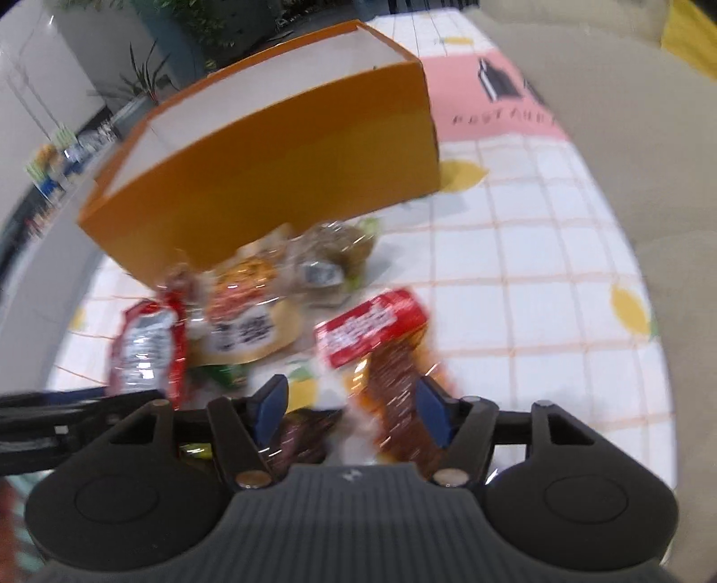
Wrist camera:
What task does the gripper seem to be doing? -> Picking up small packaged items
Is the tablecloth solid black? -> No, mostly white
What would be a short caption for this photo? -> Gripper over packets beside an open box
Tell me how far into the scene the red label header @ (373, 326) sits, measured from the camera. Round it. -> 18 cm
